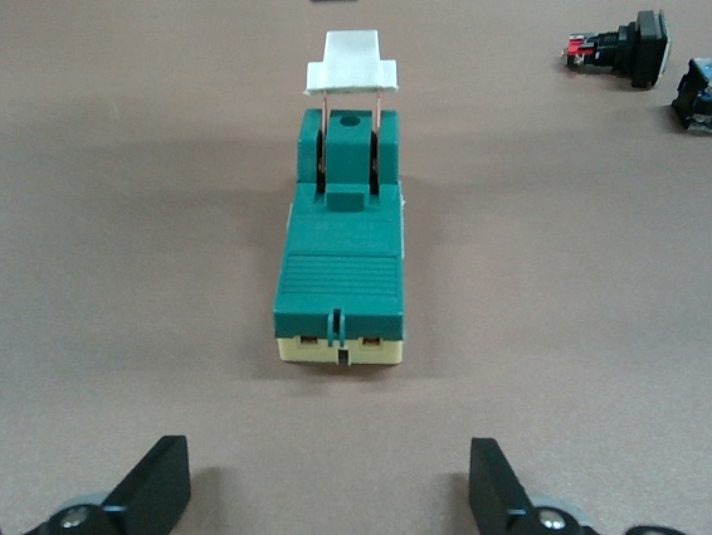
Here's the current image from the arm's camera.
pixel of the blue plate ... can't see any blue plate
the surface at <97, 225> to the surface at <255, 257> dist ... 82 millimeters
